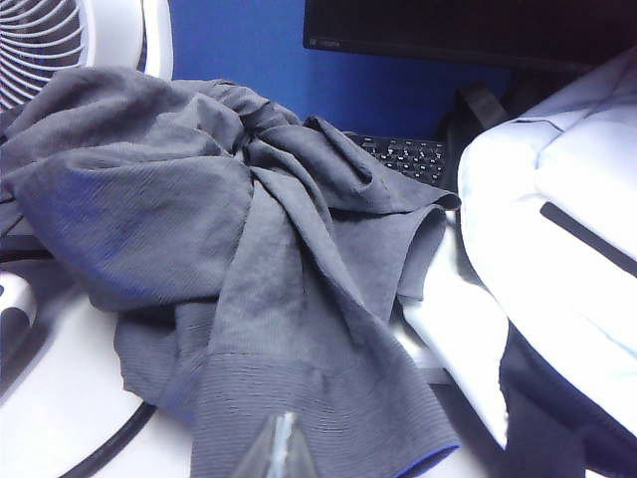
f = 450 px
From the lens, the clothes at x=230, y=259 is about 25.1 cm away.
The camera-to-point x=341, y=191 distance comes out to 30.8 cm.
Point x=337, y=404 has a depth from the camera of 21.3 cm.
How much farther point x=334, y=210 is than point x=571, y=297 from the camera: 8.4 cm.
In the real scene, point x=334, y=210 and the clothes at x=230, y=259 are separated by 10.0 cm, point to point.
